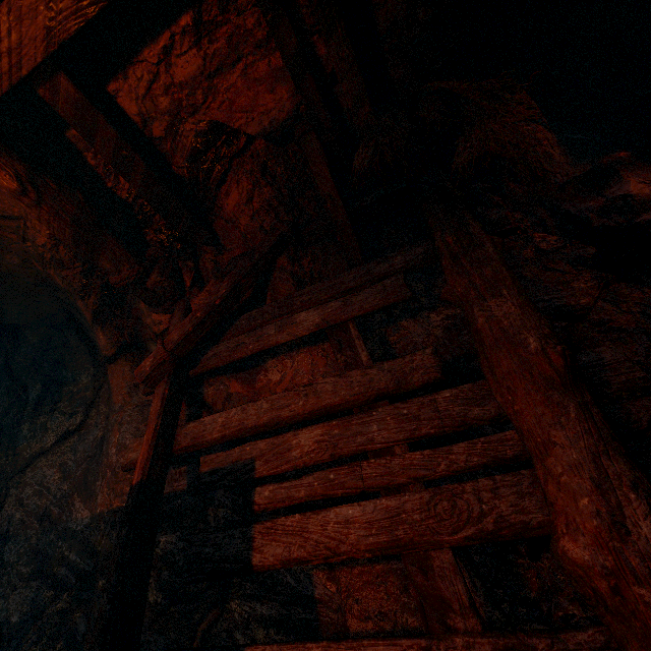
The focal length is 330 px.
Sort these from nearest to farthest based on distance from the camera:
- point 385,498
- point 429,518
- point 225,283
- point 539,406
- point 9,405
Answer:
point 539,406, point 429,518, point 385,498, point 225,283, point 9,405

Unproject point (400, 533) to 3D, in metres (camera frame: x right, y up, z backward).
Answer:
(0.37, -1.02, -1.59)

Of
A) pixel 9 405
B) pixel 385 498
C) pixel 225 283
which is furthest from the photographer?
pixel 9 405

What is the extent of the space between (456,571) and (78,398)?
190 inches

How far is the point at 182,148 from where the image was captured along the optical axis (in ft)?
9.46

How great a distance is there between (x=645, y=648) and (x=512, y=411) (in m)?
0.78

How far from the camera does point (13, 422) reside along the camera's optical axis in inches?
175

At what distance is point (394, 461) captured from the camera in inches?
70.8

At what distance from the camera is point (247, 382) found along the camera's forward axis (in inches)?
122

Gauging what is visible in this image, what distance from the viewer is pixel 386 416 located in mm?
1957

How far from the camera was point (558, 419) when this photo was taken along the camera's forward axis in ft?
4.43

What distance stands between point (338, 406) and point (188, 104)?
106 inches

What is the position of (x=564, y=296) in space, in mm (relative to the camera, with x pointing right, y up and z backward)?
(1718, 209, -2344)

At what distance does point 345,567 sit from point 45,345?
5.16 metres

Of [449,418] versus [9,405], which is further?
[9,405]

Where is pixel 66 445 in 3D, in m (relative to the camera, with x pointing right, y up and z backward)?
(-3.17, -1.46, -3.98)

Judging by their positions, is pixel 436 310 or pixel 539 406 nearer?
pixel 539 406

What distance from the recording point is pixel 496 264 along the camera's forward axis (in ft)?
6.15

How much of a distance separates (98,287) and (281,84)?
2.97 metres

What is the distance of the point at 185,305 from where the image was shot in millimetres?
3299

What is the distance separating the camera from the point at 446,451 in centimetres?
171

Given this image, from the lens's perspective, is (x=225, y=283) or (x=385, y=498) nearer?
(x=385, y=498)

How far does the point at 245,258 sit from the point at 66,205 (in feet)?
4.74
